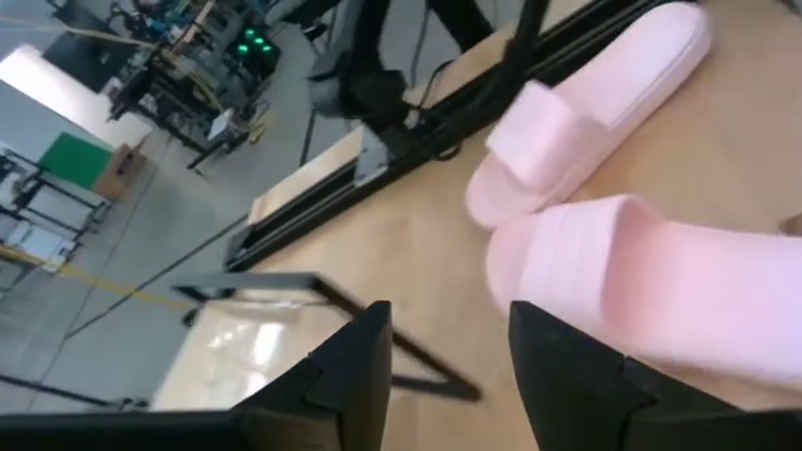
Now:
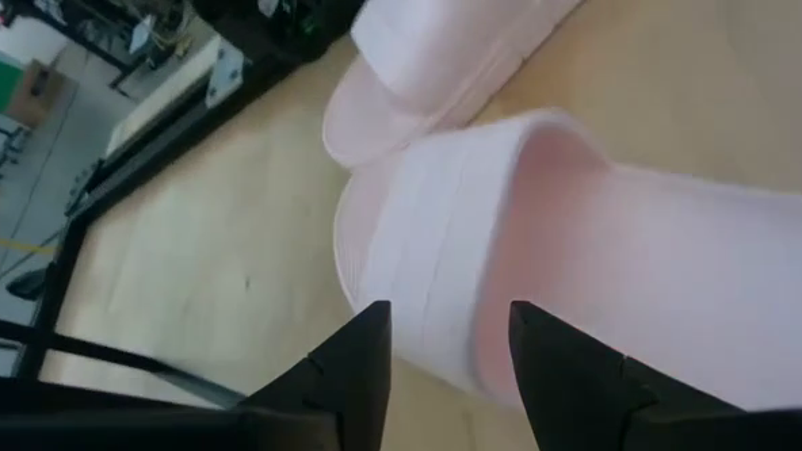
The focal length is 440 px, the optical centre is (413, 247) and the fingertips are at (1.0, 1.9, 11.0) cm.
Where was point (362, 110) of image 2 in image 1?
[496, 189]
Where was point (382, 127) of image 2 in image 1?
[512, 201]
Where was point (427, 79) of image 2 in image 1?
[546, 173]
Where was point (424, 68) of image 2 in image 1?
[545, 167]
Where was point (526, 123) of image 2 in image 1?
[619, 201]
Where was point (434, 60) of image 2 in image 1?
[551, 162]
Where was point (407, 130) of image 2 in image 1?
[529, 203]
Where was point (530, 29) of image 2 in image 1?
[606, 144]
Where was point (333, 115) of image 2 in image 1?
[473, 192]
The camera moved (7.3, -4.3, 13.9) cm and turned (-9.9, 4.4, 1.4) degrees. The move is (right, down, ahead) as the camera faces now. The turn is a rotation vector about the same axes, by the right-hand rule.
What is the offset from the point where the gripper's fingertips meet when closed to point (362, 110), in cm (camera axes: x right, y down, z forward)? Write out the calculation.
Same point in image 1: (496, 189)
Lens distortion: small
Corrected for the turn = (496, 189) rotated by (9.9, -4.4, -1.4) degrees = (461, 108)
Disparity in x = 461 − 362 = 99 px
Pixels from centre = 461 − 413 = 48 px
Depth = (focal length × move right − pixels from centre × move ahead) ÷ disparity = (440 × 7.3 − 48 × 13.9) ÷ 99 = (3212 − 667.2) ÷ 99 = 2544.8 ÷ 99 = 25.7 cm
Right of the camera = (x − centre x) × depth ÷ focal length = (362 − 413) × 25.7 ÷ 440 = -3.0 cm
Down from the camera = (y − centre y) × depth ÷ focal length = (110 − 247) × 25.7 ÷ 440 = -8.0 cm
From the fingertips = (right, down, depth) − fingertips = (-3.0, -8.0, 25.7) − (1.0, 1.9, 11.0) = (-4.0, -9.9, 14.7) cm
Would closing now pinch that exact spot? no
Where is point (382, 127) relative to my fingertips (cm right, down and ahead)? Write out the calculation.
Same point in image 1: (512, 201)
Lens distortion: small
Corrected for the turn = (512, 201) rotated by (9.9, -4.4, -1.4) degrees = (478, 121)
Disparity in x = 478 − 382 = 96 px
Pixels from centre = 478 − 413 = 65 px
Depth = (focal length × move right − pixels from centre × move ahead) ÷ disparity = (440 × 7.3 − 65 × 13.9) ÷ 96 = (3212 − 903.5) ÷ 96 = 2308.5 ÷ 96 = 24.0 cm
Right of the camera = (x − centre x) × depth ÷ focal length = (382 − 413) × 24.0 ÷ 440 = -1.7 cm
Down from the camera = (y − centre y) × depth ÷ focal length = (127 − 247) × 24.0 ÷ 440 = -6.5 cm
From the fingertips = (right, down, depth) − fingertips = (-1.7, -6.5, 24.0) − (1.0, 1.9, 11.0) = (-2.7, -8.4, 13.0) cm
Would closing now pinch that exact spot? no
